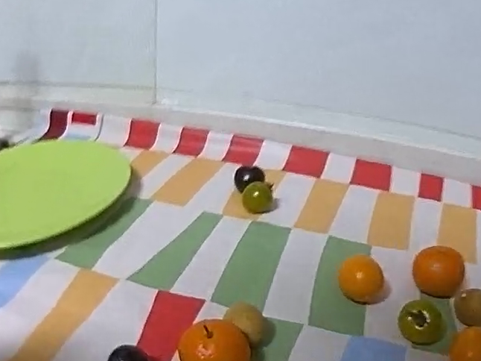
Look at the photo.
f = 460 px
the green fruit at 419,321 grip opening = 3.1 cm
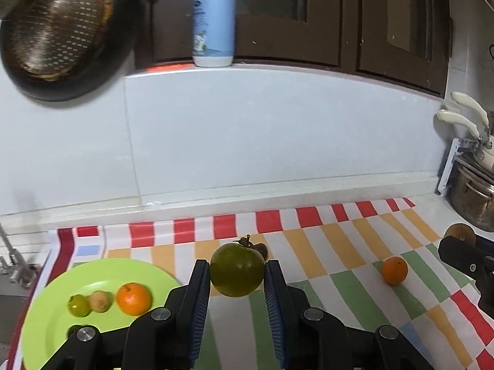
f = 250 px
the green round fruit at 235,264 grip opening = 2.8 cm
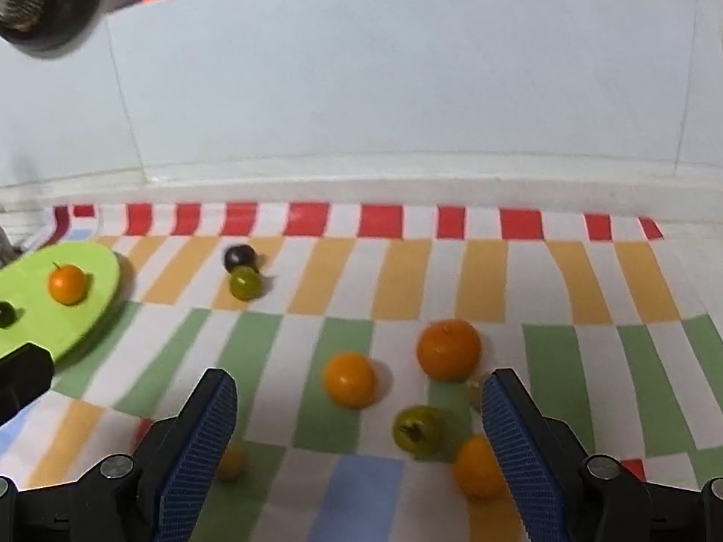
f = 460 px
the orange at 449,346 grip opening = 4.0 cm
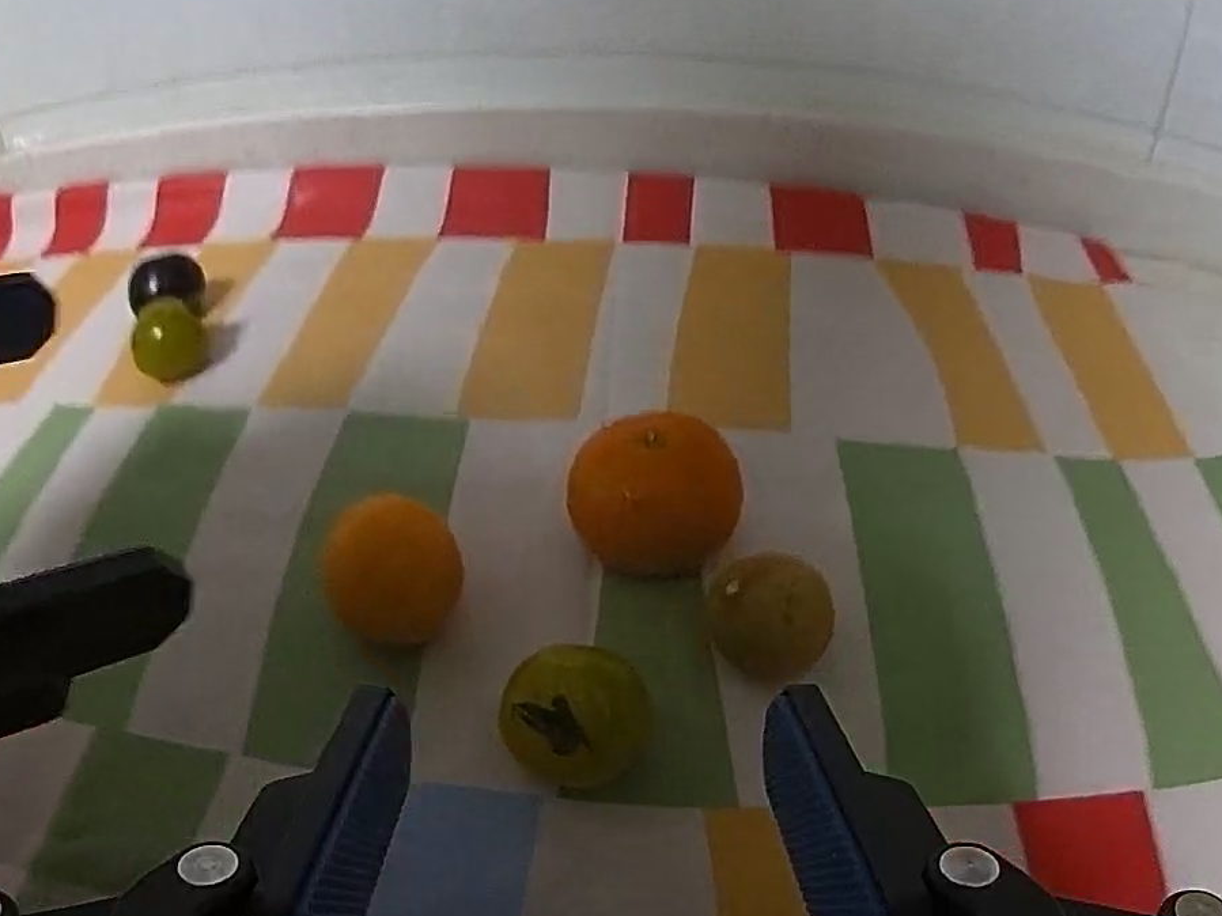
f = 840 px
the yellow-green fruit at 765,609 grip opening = 2.9 cm
